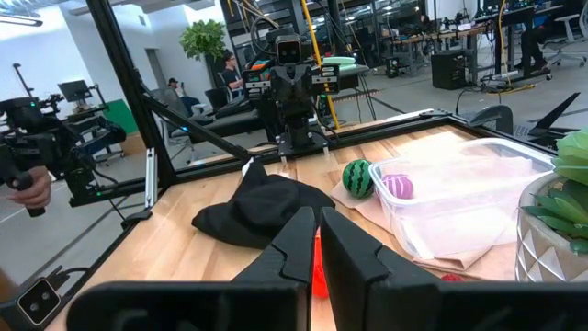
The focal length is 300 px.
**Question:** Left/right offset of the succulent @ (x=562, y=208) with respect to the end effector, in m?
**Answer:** Right 0.133 m.

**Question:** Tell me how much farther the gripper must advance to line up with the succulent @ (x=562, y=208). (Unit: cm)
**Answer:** 4.5 cm.

